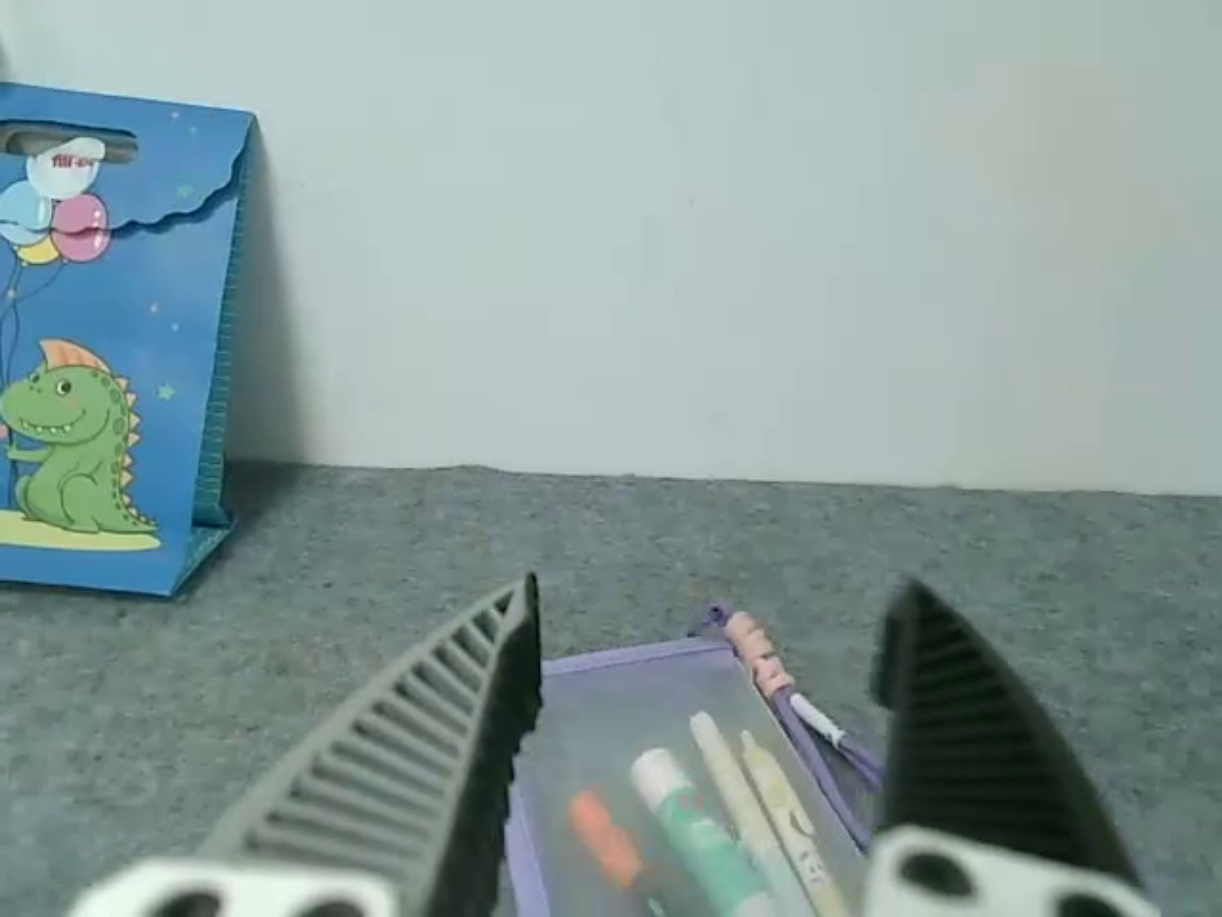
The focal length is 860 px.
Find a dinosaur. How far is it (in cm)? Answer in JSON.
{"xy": [77, 440], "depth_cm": 44.6}
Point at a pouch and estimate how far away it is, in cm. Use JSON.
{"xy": [650, 736], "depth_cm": 38.2}
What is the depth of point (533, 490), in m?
0.553
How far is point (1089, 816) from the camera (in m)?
0.080
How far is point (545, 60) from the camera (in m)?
0.456
